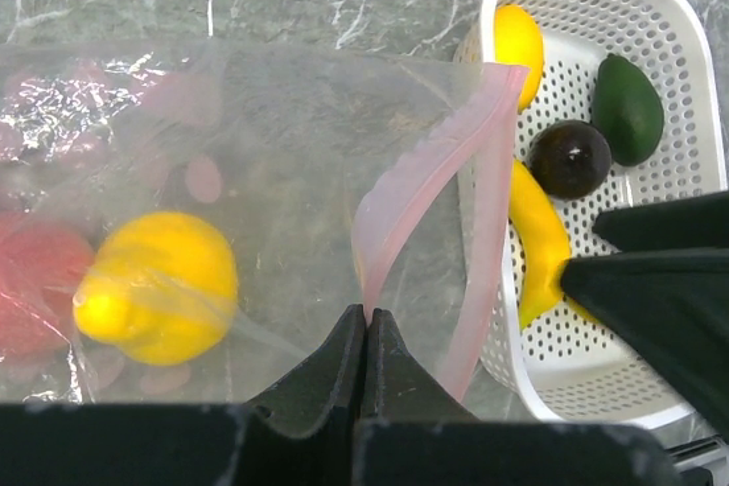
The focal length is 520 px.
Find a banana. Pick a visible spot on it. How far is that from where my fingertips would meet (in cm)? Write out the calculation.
Where the fingertips would meet: at (372, 319), depth ≈ 14.9 cm
Banana: at (546, 242), depth ≈ 41.2 cm
Forward = object depth - fingertip depth = 41.2 - 14.9 = 26.3 cm
Right of the fingertips ≈ 12.8 cm
Down from the fingertips ≈ -3.0 cm
Total distance = √(forward² + right² + down²) = √(26.3² + 12.8² + (-3.0)²) = 29.4 cm
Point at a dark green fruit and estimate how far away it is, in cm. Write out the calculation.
Location: (569, 161)
Edges: (542, 132), (597, 187)
Apparent size = √((597 - 542)² + (187 - 132)²) = 78 px
Physical size ≈ 6.3 cm
Depth = focal length · physical size / apparent size = 520 · 6.3 / 78 = 42.0 cm
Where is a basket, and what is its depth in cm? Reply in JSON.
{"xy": [596, 4], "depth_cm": 43.2}
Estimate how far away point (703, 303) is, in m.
0.147
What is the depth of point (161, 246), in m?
0.252
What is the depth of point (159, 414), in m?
0.033
